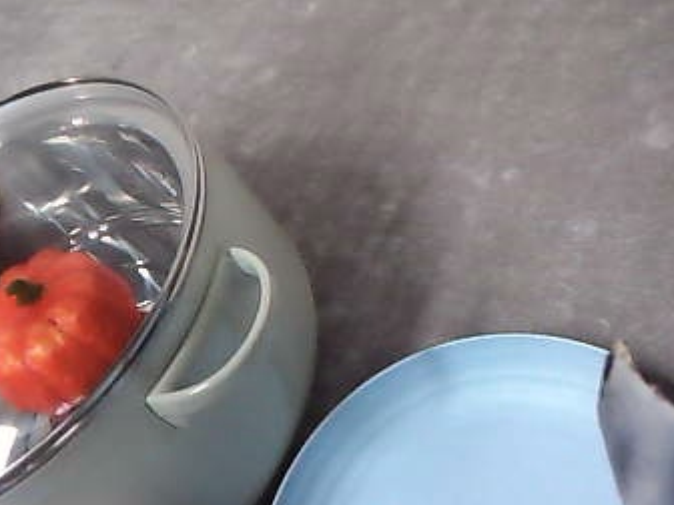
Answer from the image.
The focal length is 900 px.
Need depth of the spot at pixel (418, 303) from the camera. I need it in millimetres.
463mm
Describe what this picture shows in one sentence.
A pale grey-green pot with a red-orange, pumpkin-like object in it sits near a light blue plate on a grey surface, with a grey object at the right edge.
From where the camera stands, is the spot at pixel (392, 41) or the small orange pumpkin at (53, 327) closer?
the small orange pumpkin at (53, 327)
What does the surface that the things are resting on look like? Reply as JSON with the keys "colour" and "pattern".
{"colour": "grey", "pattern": "mottled"}
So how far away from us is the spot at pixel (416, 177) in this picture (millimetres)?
513mm
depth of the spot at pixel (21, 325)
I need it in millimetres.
414mm
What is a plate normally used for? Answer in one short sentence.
It is used for serving and eating food.
